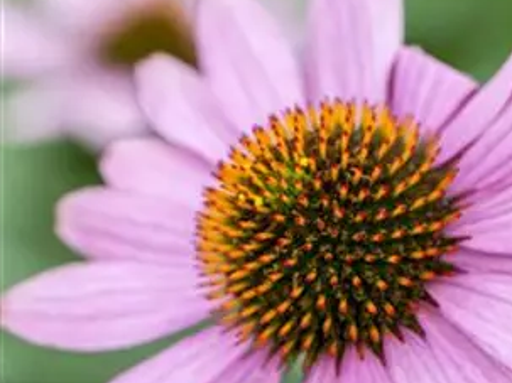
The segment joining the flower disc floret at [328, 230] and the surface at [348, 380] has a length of 20 millimeters.
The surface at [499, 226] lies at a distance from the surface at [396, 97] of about 30 millimeters.
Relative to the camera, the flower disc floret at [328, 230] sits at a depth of 344 millimeters.
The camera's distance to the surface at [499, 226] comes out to 329 millimeters.
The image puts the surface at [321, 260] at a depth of 344 millimeters.
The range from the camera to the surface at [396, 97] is 350 millimeters.
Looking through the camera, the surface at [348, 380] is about 339 millimeters away.
